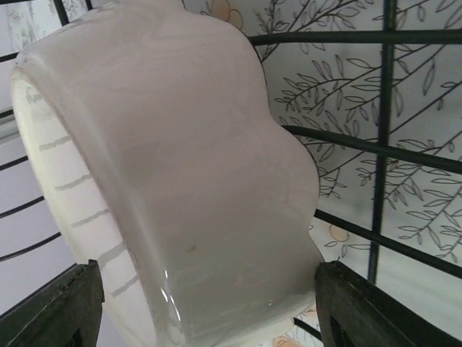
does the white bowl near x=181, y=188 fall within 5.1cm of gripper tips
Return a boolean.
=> True
